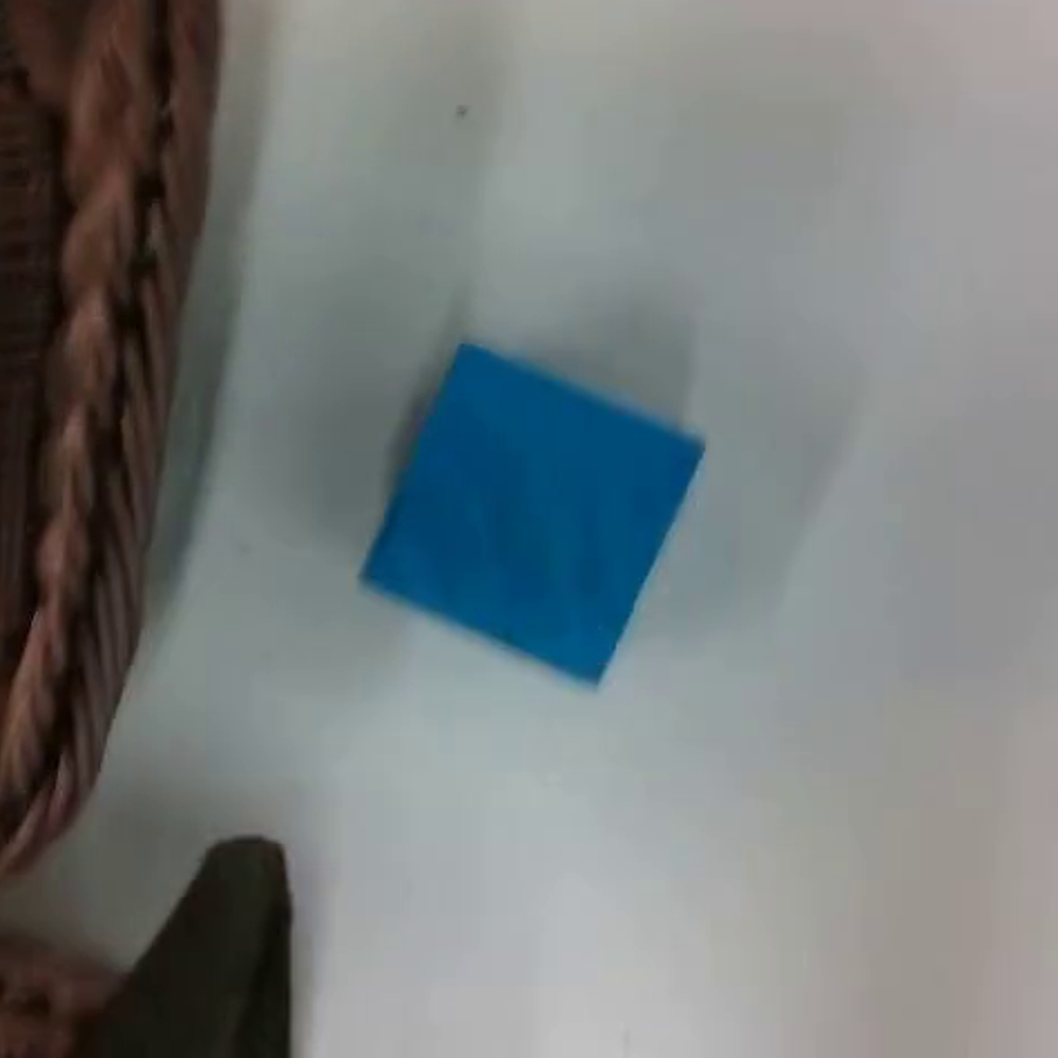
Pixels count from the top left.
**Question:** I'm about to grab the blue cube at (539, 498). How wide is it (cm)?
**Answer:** Maybe 4.7cm.

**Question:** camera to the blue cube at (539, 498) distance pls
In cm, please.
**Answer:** It's about 24.6cm away.

